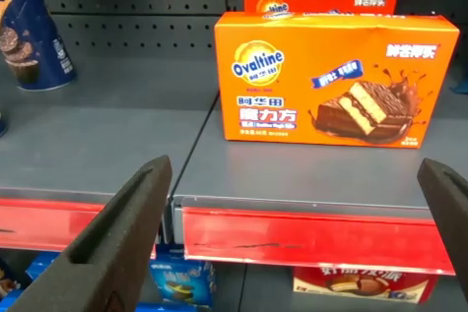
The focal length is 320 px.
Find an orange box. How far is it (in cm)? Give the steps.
Location: (331, 77)
Opposite edges: (219, 73), (441, 83)
Size in pixels = sqrt((441 - 219)**2 + (83 - 73)**2) = 222 px
True size ~ 18.4 cm
Distance = focal length * true size / size in pixels = 320 * 18.4 / 222 = 26.5 cm
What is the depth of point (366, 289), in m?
0.618
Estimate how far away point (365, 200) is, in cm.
24.5
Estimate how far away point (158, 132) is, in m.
0.326
